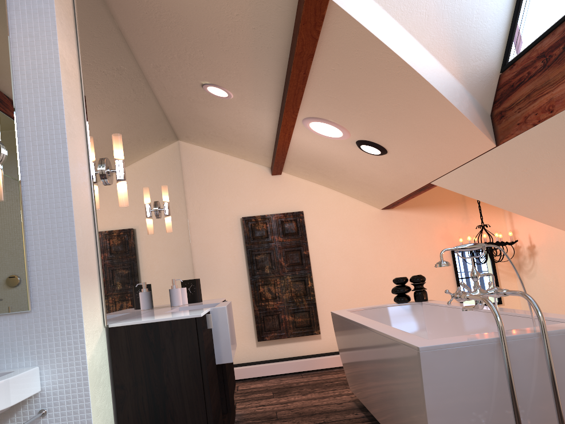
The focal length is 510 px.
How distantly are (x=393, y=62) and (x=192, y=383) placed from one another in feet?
5.65

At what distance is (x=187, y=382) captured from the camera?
1.99 meters

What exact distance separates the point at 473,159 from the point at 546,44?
92 cm

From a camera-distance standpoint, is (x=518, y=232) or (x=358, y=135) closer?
(x=358, y=135)

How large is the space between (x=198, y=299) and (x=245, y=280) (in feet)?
6.03

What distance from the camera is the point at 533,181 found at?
9.32 feet

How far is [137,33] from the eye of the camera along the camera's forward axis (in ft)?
10.1

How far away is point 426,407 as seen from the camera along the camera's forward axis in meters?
1.85

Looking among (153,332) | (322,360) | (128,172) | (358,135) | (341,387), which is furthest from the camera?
(322,360)

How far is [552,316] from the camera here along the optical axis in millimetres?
2229

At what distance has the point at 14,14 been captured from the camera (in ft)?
6.34

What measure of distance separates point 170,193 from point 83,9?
208 centimetres

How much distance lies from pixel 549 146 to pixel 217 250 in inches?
136

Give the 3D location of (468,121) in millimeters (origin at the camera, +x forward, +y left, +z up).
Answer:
(2729, -995, 485)

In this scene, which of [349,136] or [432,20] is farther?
[349,136]

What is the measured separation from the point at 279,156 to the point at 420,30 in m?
2.25

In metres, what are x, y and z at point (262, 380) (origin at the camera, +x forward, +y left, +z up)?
(4.83, 0.19, -1.62)

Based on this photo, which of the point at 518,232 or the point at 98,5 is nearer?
the point at 98,5

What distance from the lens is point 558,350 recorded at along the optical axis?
1.86m

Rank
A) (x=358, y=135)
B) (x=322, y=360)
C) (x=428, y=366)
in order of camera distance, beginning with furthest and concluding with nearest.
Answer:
(x=322, y=360)
(x=358, y=135)
(x=428, y=366)

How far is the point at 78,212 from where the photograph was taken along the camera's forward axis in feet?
6.12

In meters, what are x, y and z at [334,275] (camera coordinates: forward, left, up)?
(5.29, -0.55, -0.67)

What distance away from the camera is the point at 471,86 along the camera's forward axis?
109 inches
